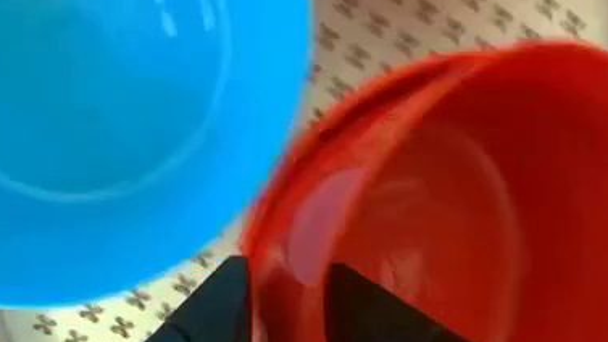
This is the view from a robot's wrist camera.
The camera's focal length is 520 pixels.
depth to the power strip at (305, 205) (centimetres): Power strip not visible
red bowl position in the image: (484, 220)
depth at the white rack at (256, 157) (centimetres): No white rack visible
